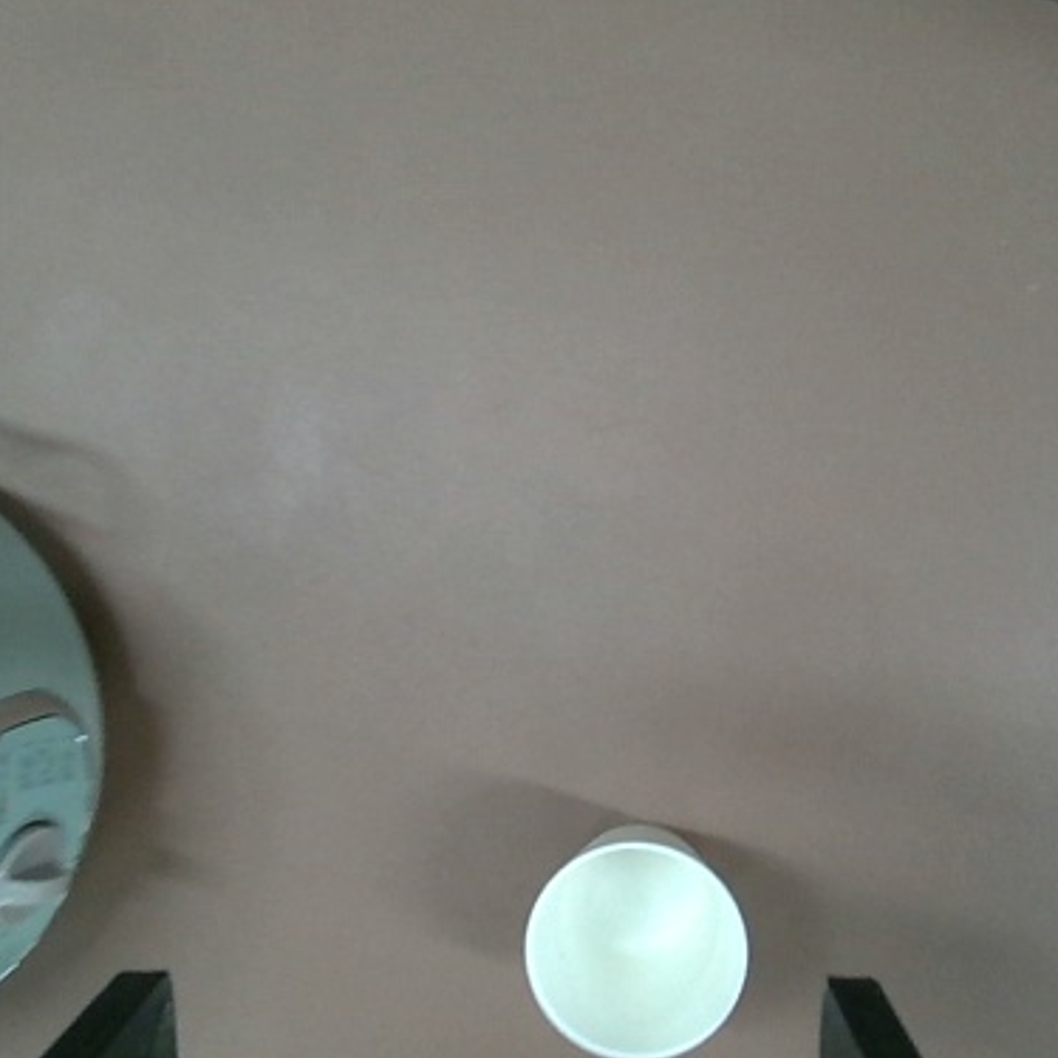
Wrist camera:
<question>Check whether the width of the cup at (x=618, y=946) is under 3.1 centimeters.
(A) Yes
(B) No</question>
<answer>(B) No</answer>
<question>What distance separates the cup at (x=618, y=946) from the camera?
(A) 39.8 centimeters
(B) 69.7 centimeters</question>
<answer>(A) 39.8 centimeters</answer>
